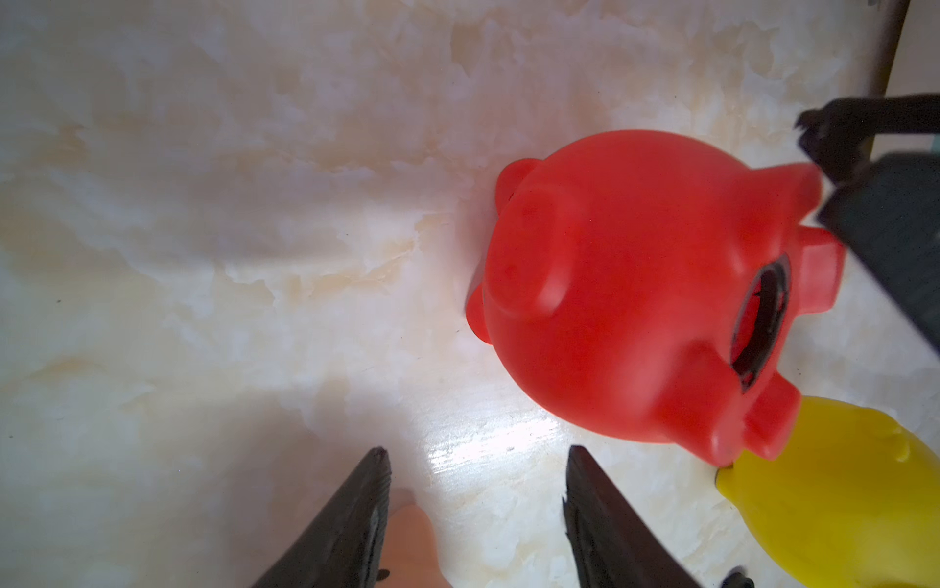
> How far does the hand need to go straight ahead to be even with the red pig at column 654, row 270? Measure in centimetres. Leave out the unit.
1.5
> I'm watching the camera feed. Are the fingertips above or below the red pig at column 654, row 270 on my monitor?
below
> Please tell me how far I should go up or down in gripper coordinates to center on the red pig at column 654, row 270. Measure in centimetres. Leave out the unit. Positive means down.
-5.2
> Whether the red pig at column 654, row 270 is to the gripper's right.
yep
